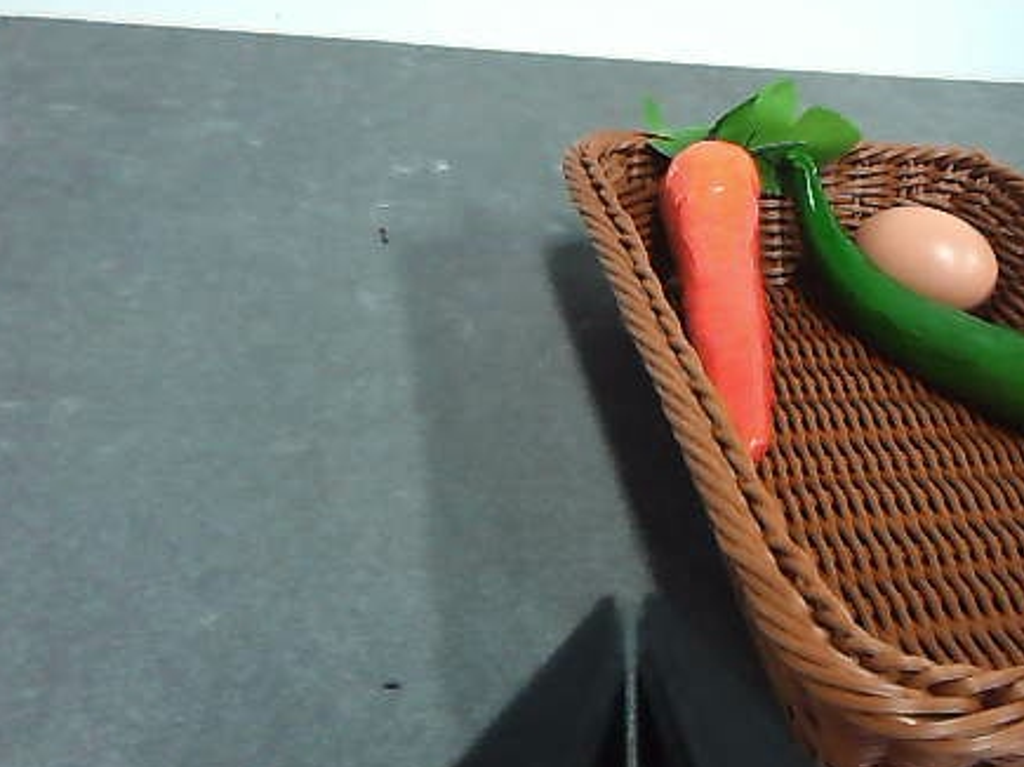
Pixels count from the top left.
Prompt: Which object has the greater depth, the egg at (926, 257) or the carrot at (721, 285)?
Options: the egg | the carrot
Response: the egg

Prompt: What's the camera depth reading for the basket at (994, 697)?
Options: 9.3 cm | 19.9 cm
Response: 19.9 cm

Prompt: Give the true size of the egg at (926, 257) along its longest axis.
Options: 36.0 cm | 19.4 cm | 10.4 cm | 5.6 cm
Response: 5.6 cm

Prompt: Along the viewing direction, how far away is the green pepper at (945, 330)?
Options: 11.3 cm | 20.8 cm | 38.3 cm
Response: 38.3 cm

